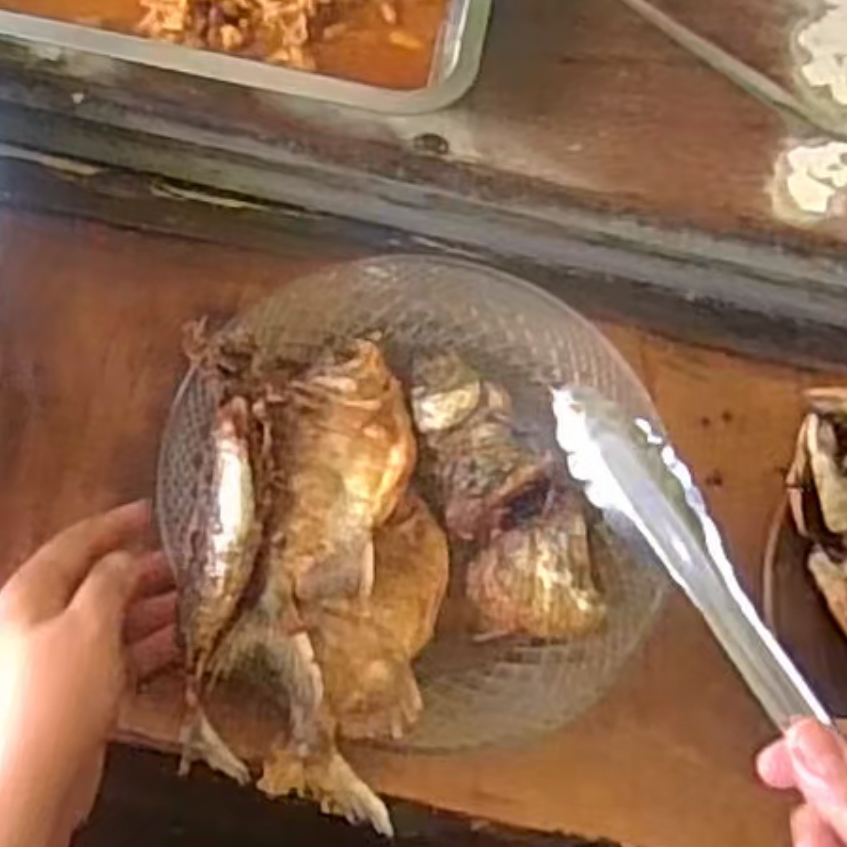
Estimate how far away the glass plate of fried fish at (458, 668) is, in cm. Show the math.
Endpoints: (160, 438), (665, 434)
Real span ~ 21.5 cm
Span in the image = sqrt((665 - 160)**2 + (438 - 434)**2) = 505 px
Focal length ~ 1120 px
Depth = focal length * real span / span in the image = 1120 * 21.5 / 505 = 47.7 cm
